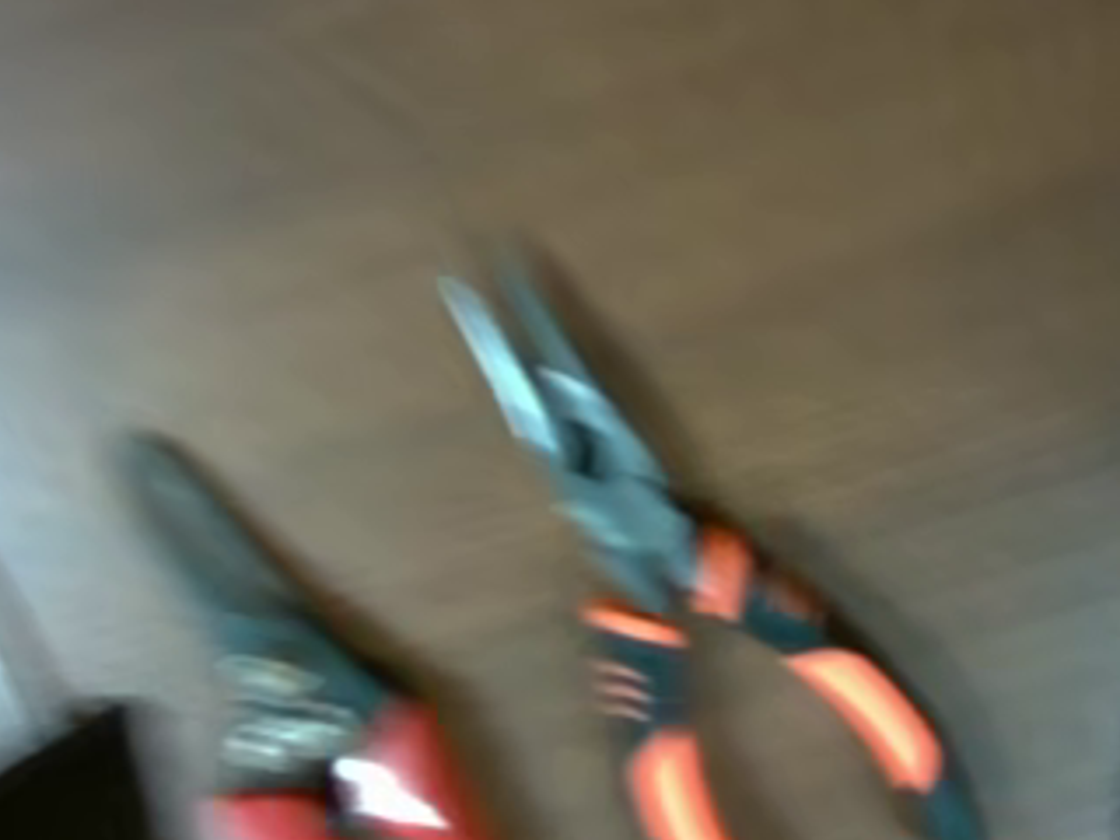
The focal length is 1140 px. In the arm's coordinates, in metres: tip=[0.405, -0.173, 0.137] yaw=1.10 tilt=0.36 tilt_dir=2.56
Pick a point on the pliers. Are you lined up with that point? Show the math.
Pliers: pixel (680, 561)
Going straight down, the gripper lands at: (623, 468)
Gap right in the picture ≈ 0.012 m
Gap up in the picture ≈ -0.019 m
Picture right, in the arm's axes = (cos(yaw), sin(yaw)) = (cos(1.10), sin(1.10)) = (0.454, 0.891)
Picture up, in the arm's axes = (-sin(yaw), cos(yaw)) = (-0.891, 0.454)
Move = gap right * picture right + gap up * picture up = 0.012 * (0.454, 0.891) + (-0.019) * (-0.891, 0.454) = (0.022, 0.002) m
Goal = tip + move = (0.405, -0.173) + (0.022, 0.002) = (0.427, -0.171) m
Length of the move = sqrt(0.022^2 + 0.002^2) = 0.022 m
Lined up (within 0.02 m)? 0.022 >= 0.02, so no
